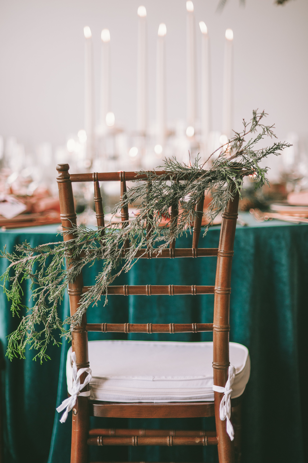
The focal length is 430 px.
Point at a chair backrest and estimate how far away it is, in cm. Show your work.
Location: (156, 290)
Endpoints: (56, 167), (228, 336)
Size in the image = sqrt((228 - 56)**2 + (336 - 167)**2) = 241 px
Actual size ~ 49.3 cm
Depth = focal length * actual size / size in the image = 430 * 49.3 / 241 = 88.0 cm
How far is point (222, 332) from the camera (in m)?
0.89
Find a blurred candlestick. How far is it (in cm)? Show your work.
Location: (89, 92)
Endpoints: (88, 26), (90, 159)
Size in the image = sqrt((90 - 88)**2 + (159 - 26)**2) = 133 px
Actual size ~ 47.8 cm
Depth = focal length * actual size / size in the image = 430 * 47.8 / 133 = 154.5 cm
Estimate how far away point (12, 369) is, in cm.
124.6
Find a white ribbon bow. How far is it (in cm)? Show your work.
Location: (226, 401)
Endpoints: (230, 365), (231, 440)
Size in the image = sqrt((231 - 230)**2 + (440 - 365)**2) = 75 px
Actual size ~ 15.2 cm
Depth = focal length * actual size / size in the image = 430 * 15.2 / 75 = 87.1 cm
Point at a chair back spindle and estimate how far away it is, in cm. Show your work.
Location: (123, 207)
Endpoints: (121, 172), (124, 251)
Size in the image = sqrt((124 - 121)**2 + (251 - 172)**2) = 79 px
Actual size ~ 15.5 cm
Depth = focal length * actual size / size in the image = 430 * 15.5 / 79 = 84.4 cm
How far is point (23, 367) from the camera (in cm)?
125.7
